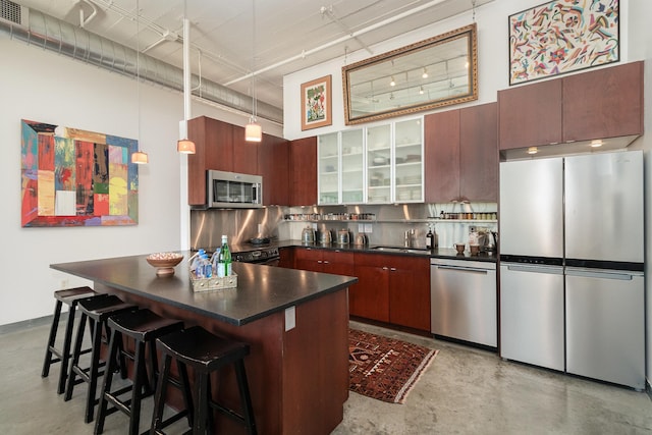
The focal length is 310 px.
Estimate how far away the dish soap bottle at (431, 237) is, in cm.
385.9
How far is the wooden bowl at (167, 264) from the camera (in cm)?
233.6
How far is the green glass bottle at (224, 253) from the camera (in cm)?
196.5
